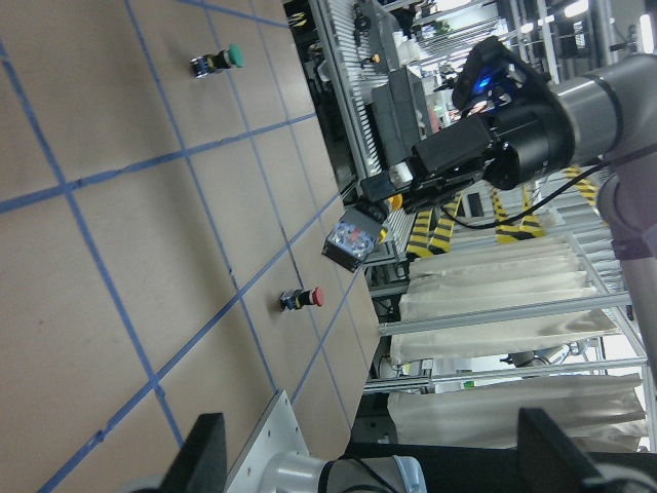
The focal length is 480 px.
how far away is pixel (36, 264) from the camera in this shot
It's roughly 39.4 centimeters from the lens.
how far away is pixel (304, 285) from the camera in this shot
Somewhere near 77.9 centimeters.
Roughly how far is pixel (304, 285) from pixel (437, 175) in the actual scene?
That's roughly 38.1 centimeters.
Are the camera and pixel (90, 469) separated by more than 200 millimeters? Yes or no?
Yes.
